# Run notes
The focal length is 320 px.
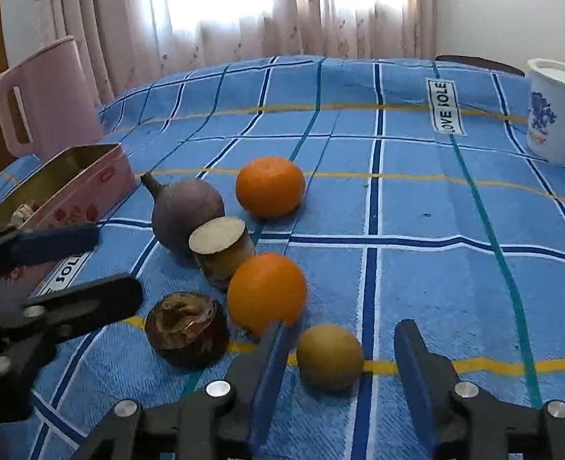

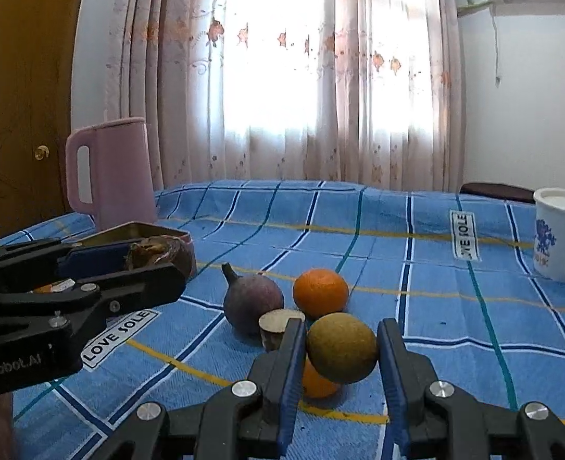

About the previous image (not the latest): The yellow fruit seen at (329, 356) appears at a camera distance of 113 mm.
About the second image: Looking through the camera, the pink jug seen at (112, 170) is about 548 mm away.
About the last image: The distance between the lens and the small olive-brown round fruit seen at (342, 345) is 102 mm.
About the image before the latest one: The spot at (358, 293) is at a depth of 156 mm.
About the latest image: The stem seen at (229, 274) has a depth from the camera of 249 mm.
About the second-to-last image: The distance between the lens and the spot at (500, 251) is 155 mm.
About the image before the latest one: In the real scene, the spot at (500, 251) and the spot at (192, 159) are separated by 293 mm, point to point.
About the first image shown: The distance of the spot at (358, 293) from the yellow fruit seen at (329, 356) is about 51 mm.
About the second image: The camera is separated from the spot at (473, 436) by 50 mm.
